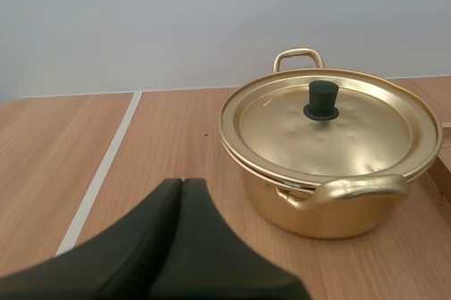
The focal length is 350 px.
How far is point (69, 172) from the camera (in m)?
0.359
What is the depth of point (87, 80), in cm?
50.2
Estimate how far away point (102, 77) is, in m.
0.500
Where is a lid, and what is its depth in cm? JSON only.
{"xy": [315, 125], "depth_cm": 26.5}
